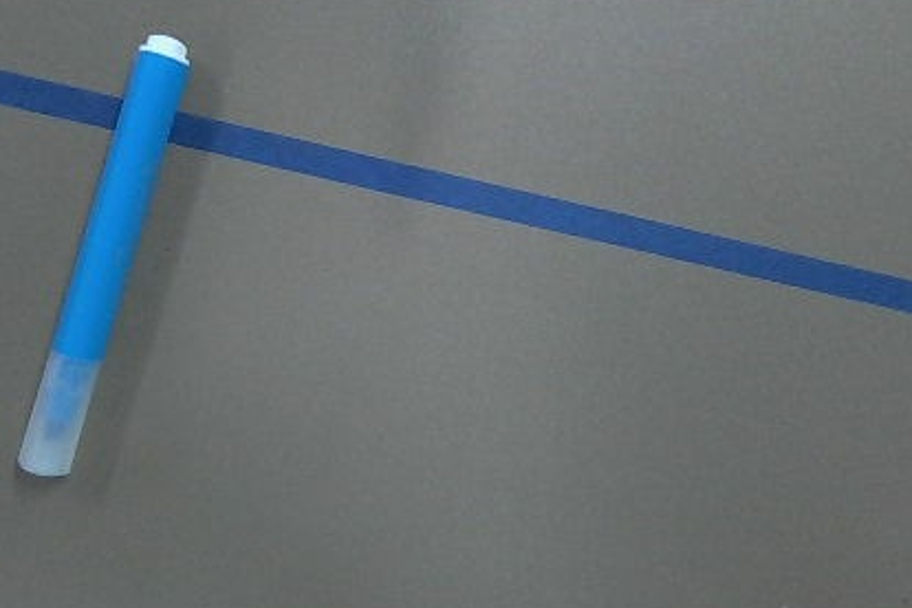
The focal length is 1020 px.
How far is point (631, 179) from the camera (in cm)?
31.7
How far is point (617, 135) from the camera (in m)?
0.316
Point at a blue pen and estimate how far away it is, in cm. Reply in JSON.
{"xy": [159, 64], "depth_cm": 29.6}
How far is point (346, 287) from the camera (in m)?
0.313
